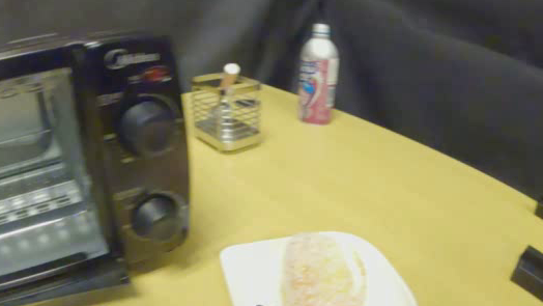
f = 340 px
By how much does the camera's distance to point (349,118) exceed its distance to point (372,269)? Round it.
36 centimeters

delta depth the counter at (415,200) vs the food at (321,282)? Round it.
15 centimeters

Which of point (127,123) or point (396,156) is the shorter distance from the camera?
point (127,123)

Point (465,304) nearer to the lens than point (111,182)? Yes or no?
no

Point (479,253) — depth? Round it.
31 centimeters

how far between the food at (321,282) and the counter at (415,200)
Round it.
21 centimeters

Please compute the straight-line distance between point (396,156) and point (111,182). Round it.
43 centimeters

